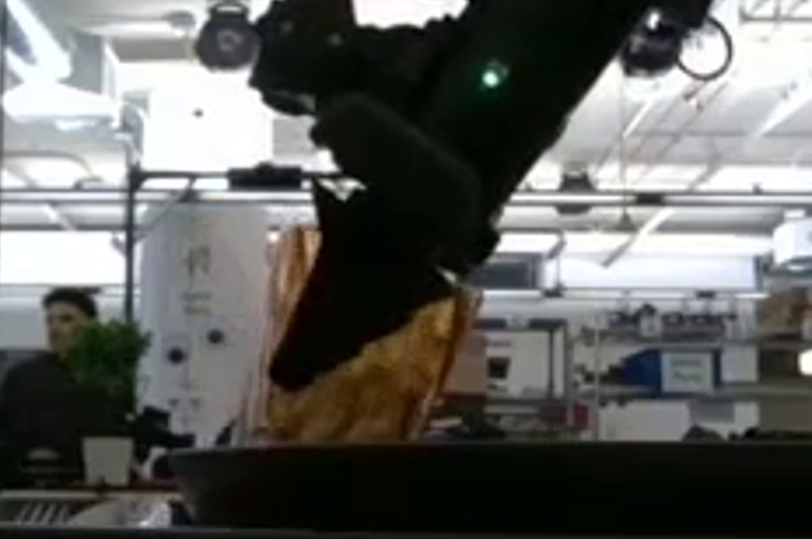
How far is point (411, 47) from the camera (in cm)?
41.0
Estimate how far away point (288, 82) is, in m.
0.417
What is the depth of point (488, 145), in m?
0.408
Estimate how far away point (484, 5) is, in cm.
41.2
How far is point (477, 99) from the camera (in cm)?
40.5
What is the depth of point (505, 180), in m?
0.419
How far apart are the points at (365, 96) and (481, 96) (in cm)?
7.5
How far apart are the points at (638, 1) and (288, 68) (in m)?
0.129
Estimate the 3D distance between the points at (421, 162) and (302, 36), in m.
0.085
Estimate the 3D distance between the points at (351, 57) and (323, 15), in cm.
1.7
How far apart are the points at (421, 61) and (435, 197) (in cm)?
8.9
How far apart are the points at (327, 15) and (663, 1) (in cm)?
13.2
